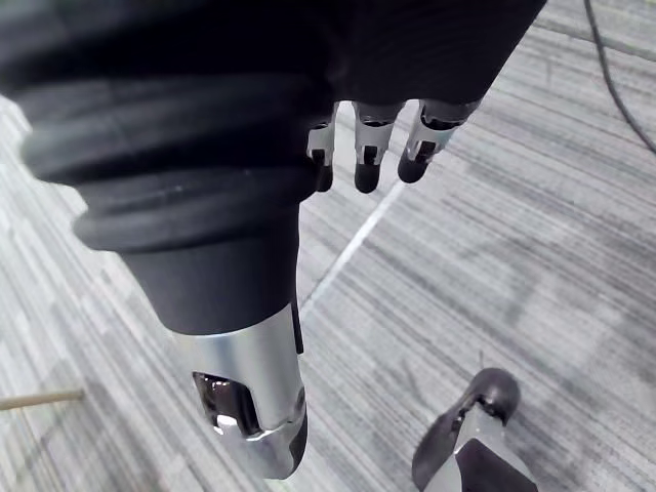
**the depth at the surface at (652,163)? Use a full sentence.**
The surface at (652,163) has a depth from the camera of 418 millimetres.

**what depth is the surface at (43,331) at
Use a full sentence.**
The surface at (43,331) sits 841 millimetres from the camera.

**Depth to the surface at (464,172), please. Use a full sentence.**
Seen from the camera, the surface at (464,172) lies at a depth of 506 millimetres.

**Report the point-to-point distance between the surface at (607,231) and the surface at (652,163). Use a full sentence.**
Measured point to point, the surface at (607,231) and the surface at (652,163) are 111 millimetres apart.

